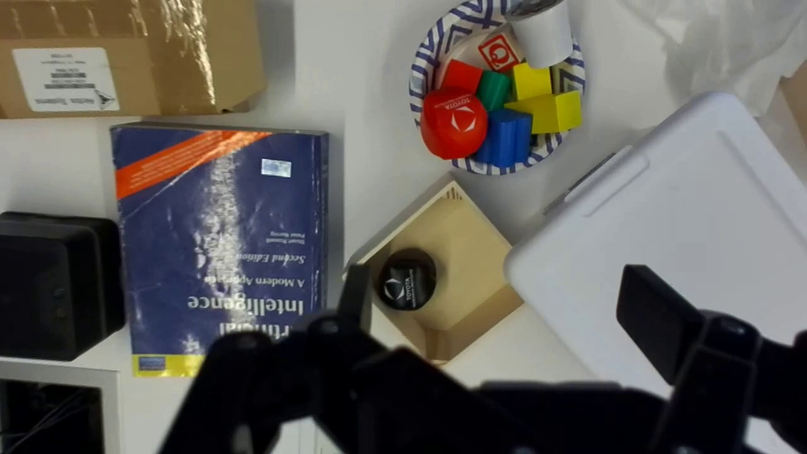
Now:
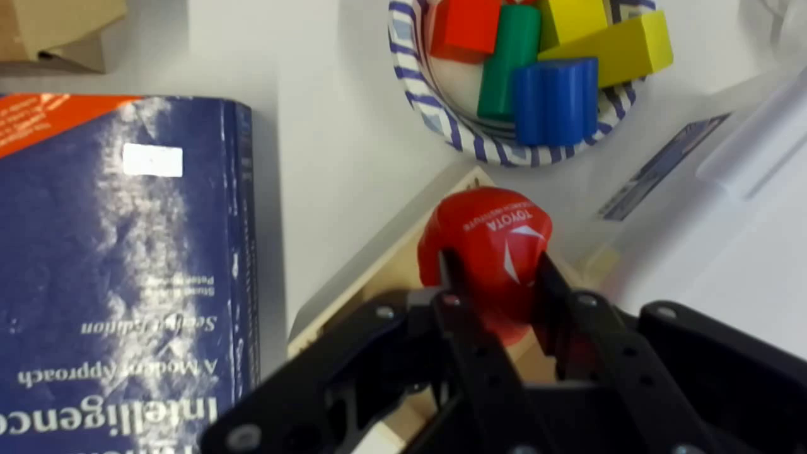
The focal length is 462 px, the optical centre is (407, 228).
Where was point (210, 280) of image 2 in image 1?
[303, 235]
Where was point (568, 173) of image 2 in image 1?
[529, 177]
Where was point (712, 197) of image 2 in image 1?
[571, 211]
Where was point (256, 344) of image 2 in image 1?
[326, 273]
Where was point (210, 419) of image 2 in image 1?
[299, 312]
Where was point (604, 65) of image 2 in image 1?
[535, 120]
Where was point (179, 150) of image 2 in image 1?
[289, 163]
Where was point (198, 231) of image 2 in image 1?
[298, 209]
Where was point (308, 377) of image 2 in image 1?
on the gripper
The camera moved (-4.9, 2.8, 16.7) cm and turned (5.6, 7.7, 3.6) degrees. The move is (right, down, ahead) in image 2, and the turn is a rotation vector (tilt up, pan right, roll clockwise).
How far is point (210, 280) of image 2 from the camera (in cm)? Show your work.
In image 1: (303, 235)
Lens distortion: small
With the camera's turn undone = (303, 235) rotated by (-5.6, -7.7, -3.6) degrees = (236, 291)
Parallax in x = 236 - 210 = 26 px
Pixels from centre = 236 - 407 = -171 px
Depth = (focal length * move right - pixels from centre * move ahead) / parallax = (462 * (-4.9) - (-171) * 16.7) / 26 = (-2263.8 - (-2855.7)) / 26 = 591.9 / 26 = 22.8 cm
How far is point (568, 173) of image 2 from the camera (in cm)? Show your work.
In image 1: (529, 177)
Lens distortion: small
With the camera's turn undone = (529, 177) rotated by (-5.6, -7.7, -3.6) degrees = (462, 218)
Parallax in x = 462 - 568 = -106 px
Pixels from centre = 462 - 407 = 55 px
Depth = (focal length * move right - pixels from centre * move ahead) / parallax = (462 * (-4.9) - 55 * 16.7) / (-106) = (-2263.8 - 918.5) / (-106) = -3182.3 / (-106) = 30.0 cm
